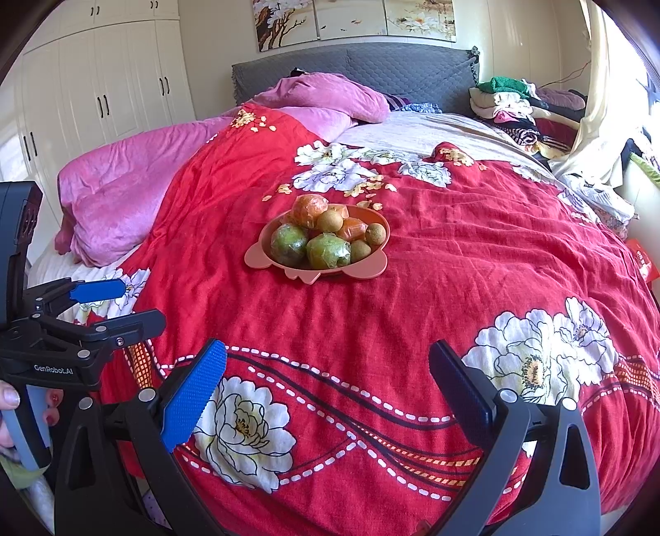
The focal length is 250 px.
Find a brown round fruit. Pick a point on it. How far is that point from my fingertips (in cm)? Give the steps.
Where the fingertips would meet: at (328, 341), depth ≈ 12.9 cm
Brown round fruit: at (331, 220), depth ≈ 26.6 cm
Forward = object depth − fingertip depth = 26.6 − 12.9 = 13.7 cm
Right of the fingertips ≈ 0.4 cm
Down from the fingertips ≈ -9.2 cm
Distance = √(forward² + right² + down²) = √(13.7² + 0.4² + (-9.2)²) = 16.5 cm
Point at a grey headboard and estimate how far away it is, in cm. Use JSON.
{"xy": [423, 73], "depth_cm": 139.5}
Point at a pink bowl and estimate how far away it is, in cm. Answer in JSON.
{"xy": [367, 269], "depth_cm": 24.0}
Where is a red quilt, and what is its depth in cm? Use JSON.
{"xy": [328, 429], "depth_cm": 14.5}
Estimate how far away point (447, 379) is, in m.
0.087
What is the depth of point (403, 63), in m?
1.397
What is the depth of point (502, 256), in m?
0.242
